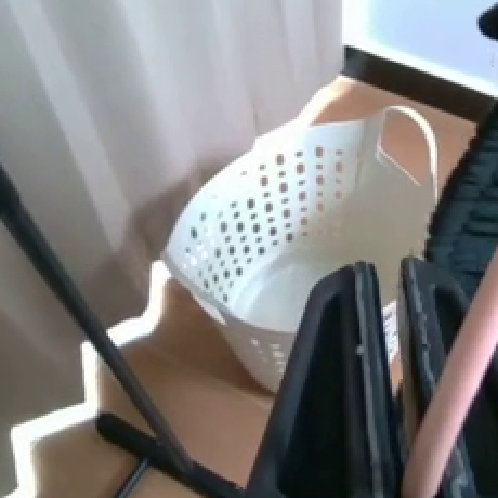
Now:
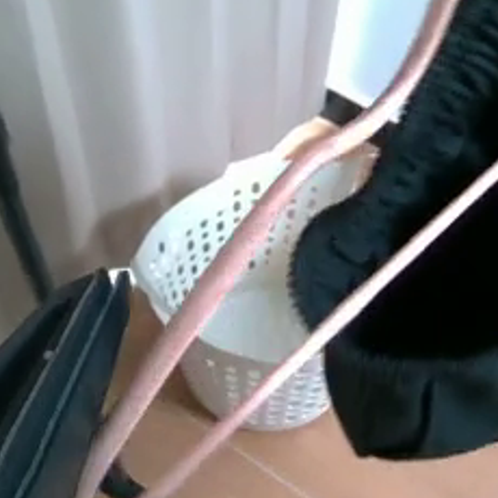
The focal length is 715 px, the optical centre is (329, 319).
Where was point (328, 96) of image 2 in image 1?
[346, 53]
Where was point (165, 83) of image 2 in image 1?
[174, 68]
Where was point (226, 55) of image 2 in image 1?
[232, 29]
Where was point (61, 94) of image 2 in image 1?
[69, 97]
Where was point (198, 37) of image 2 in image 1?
[199, 16]
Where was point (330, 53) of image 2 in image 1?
[343, 8]
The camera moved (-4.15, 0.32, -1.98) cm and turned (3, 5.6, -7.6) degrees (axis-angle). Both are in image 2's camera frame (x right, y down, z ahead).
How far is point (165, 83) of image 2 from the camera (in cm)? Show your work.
Match in image 1: (174, 68)
Lens distortion: small
Without the rotation = (174, 68) rotated by (-3, -5.6, 7.6) degrees = (135, 81)
Disparity in x = 135 - 165 = -30 px
Pixels from centre = 135 - 329 = -194 px
Depth = (focal length * move right - pixels from centre * move ahead) / disparity = (715 * (-4.15) - (-194) * (-1.98)) / (-30) = (-2967.25 - 384.12) / (-30) = -3351.37 / (-30) = 111.7 cm
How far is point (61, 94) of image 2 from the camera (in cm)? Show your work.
Match in image 1: (69, 97)
Lens distortion: small
Without the rotation = (69, 97) rotated by (-3, -5.6, 7.6) degrees = (22, 92)
Disparity in x = 22 - 61 = -39 px
Pixels from centre = 22 - 329 = -307 px
Depth = (focal length * move right - pixels from centre * move ahead) / disparity = (715 * (-4.15) - (-307) * (-1.98)) / (-39) = (-2967.25 - 607.86) / (-39) = -3575.11 / (-39) = 91.7 cm
